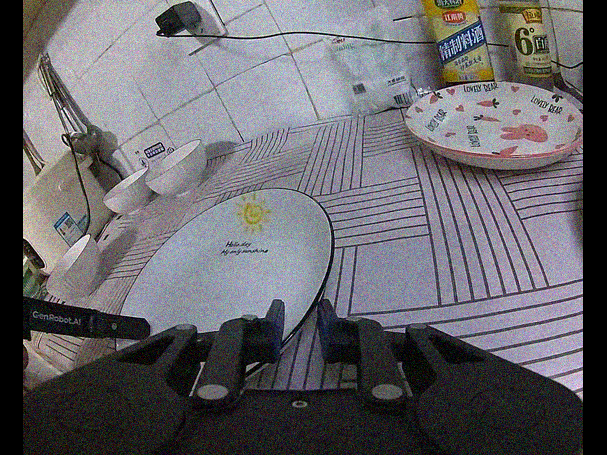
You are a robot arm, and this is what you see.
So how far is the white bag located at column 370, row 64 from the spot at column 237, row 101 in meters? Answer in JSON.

{"result_m": 0.249}

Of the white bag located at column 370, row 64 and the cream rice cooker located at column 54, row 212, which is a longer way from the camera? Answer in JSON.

{"result": "cream rice cooker"}

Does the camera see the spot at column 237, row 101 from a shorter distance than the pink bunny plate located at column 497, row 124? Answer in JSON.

{"result": false}

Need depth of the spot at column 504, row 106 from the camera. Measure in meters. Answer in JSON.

{"result_m": 0.280}

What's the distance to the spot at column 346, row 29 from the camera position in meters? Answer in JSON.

{"result_m": 0.356}

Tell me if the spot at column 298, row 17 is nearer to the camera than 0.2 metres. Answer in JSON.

{"result": false}

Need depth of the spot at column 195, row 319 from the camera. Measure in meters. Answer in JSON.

{"result_m": 0.202}

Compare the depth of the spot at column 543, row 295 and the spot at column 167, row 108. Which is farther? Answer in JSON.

{"result": "spot at column 167, row 108"}

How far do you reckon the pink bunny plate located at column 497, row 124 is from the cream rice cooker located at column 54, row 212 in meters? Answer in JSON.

{"result_m": 0.761}

